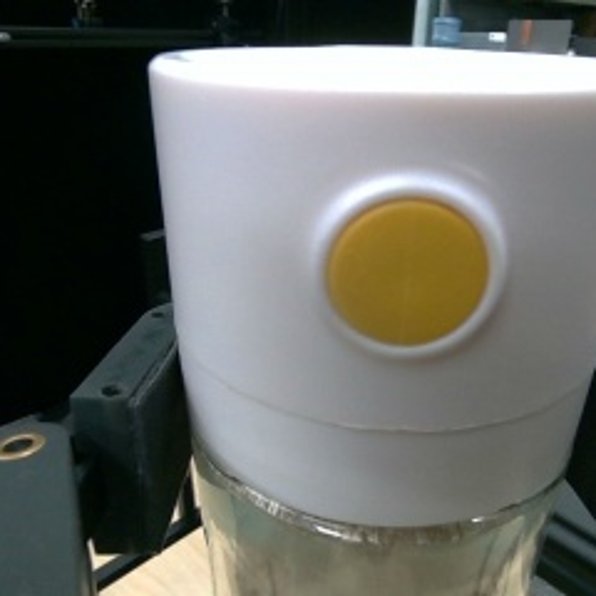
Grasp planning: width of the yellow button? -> 15 mm
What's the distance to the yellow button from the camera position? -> 50 mm
